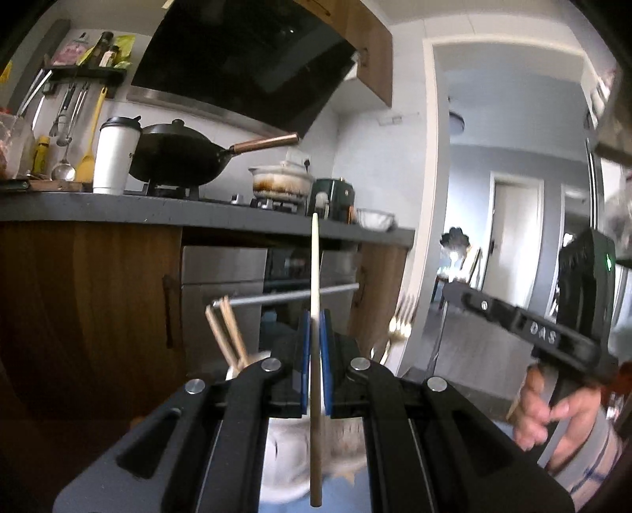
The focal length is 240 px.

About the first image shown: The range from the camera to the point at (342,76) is 967 mm.
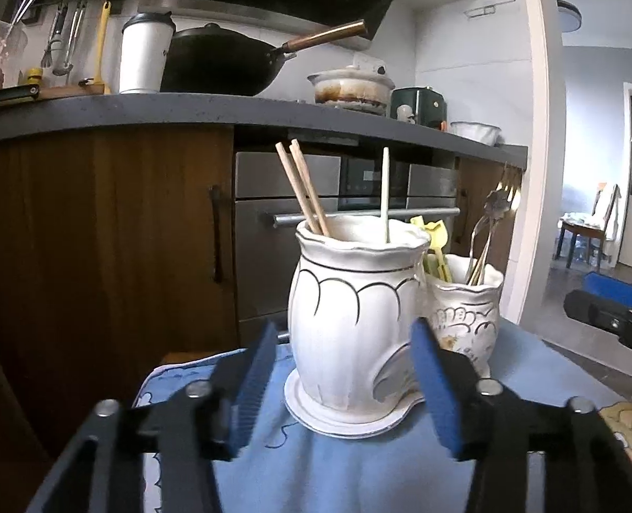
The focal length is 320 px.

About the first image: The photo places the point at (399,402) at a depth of 61 mm.
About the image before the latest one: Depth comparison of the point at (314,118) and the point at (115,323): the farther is the point at (314,118).
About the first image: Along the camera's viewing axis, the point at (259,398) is 64 mm out.
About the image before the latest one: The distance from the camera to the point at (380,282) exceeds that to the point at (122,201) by 712 mm.
